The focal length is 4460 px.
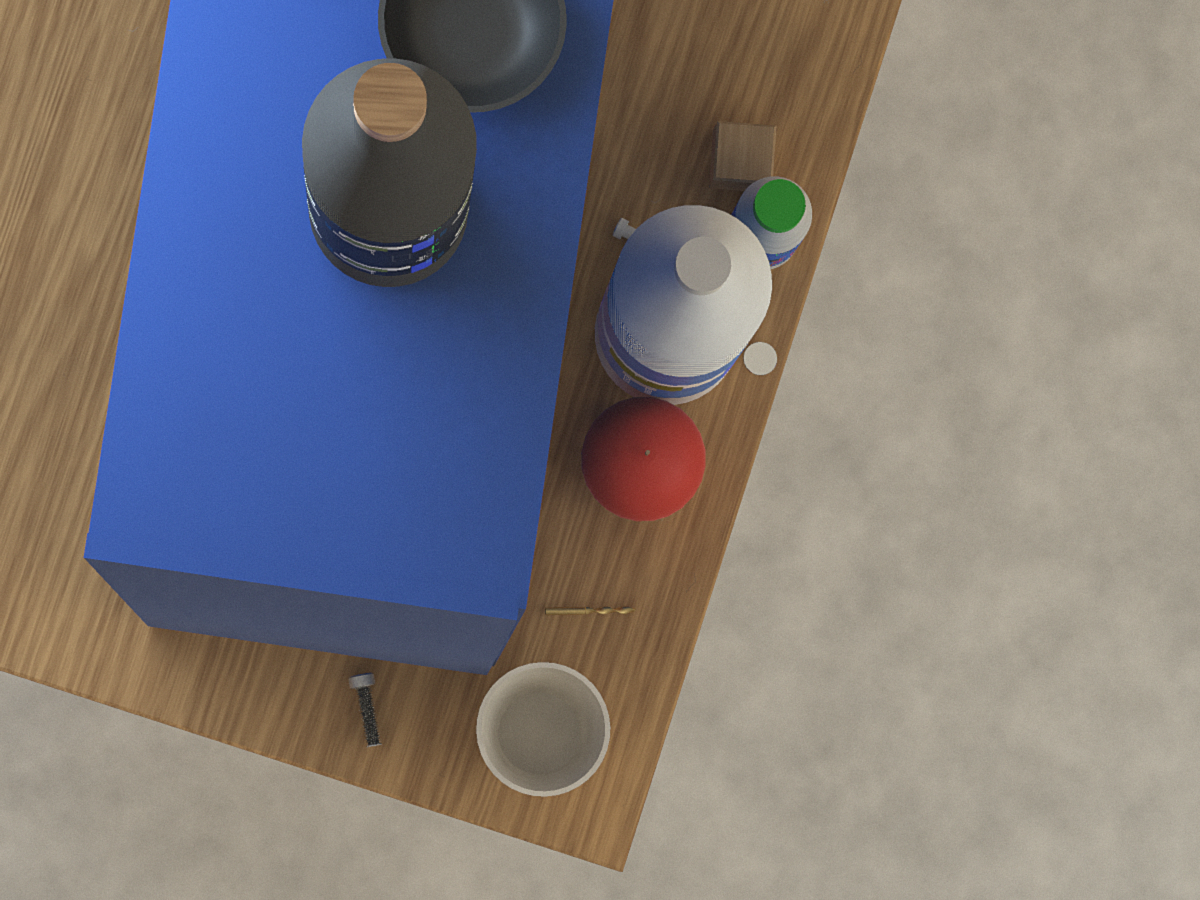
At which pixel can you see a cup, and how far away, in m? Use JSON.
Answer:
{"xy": [543, 729], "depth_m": 2.686}

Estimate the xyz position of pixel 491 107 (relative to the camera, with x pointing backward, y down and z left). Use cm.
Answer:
(-210.2, -16.2, 5.1)

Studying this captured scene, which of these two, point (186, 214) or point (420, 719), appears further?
point (420, 719)

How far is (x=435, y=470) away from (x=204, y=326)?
5.08 inches

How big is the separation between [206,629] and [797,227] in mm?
420

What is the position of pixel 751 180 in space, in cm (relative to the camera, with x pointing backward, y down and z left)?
(-269.2, -16.3, -9.1)

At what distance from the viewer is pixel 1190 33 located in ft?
11.927

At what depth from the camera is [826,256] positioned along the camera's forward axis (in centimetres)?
360.3

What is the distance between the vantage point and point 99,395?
8.845ft

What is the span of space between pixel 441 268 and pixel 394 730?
24.47 inches

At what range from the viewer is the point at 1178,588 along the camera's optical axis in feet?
11.784

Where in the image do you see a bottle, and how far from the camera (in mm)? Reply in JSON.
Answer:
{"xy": [388, 171], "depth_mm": 1892}

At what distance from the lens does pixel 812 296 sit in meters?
3.599

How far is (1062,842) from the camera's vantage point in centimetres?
356.8

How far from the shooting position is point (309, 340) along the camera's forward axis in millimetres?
2115

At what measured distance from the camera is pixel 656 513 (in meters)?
2.657

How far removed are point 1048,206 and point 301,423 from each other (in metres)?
1.598

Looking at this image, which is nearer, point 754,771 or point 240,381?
point 240,381

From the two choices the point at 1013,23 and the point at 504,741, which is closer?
the point at 504,741
